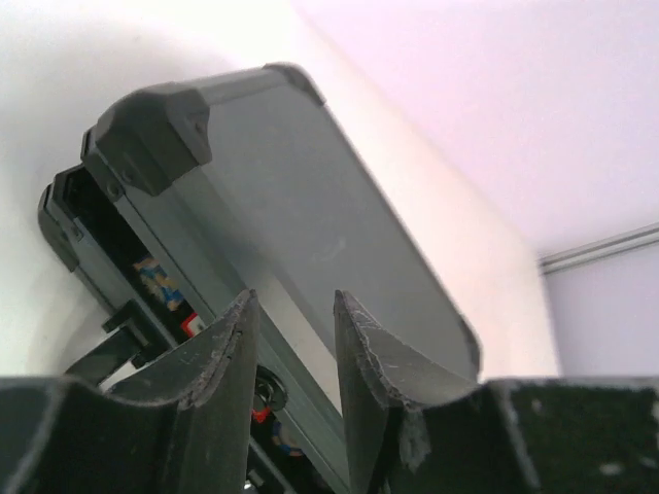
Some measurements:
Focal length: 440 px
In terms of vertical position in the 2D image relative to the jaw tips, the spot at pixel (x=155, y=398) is further down.
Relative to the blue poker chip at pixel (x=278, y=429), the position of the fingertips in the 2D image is higher.
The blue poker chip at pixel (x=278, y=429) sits 14.6 centimeters from the gripper's fingertips.
